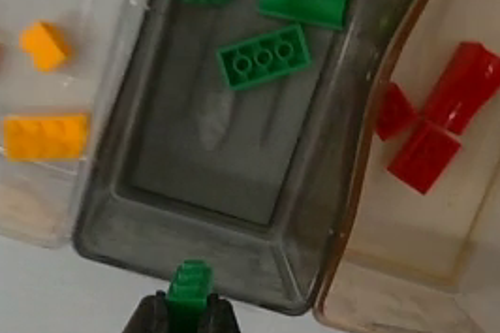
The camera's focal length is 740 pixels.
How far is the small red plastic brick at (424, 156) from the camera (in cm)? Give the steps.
Physical span ≈ 2.3 cm
Edge pixels: (406, 182), (443, 131)
Apparent span = √((443 - 406)² + (182 - 131)²) = 63 px
Depth = focal length × physical span / apparent span = 740 × 2.3 / 63 = 27.0 cm
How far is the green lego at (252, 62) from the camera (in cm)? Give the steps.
Physical span ≈ 3.3 cm
Edge pixels: (221, 72), (307, 45)
Apparent span = √((307 - 221)² + (72 - 45)²) = 90 px
Depth = focal length × physical span / apparent span = 740 × 3.3 / 90 = 27.1 cm
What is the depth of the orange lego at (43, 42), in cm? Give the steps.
Physical span ≈ 1.7 cm
Edge pixels: (32, 27), (60, 64)
Apparent span = √((60 - 32)² + (64 - 27)²) = 46 px
Depth = focal length × physical span / apparent span = 740 × 1.7 / 46 = 27.3 cm
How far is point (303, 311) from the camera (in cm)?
24.1
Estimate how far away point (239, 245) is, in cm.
28.6
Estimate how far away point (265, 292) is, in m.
0.243
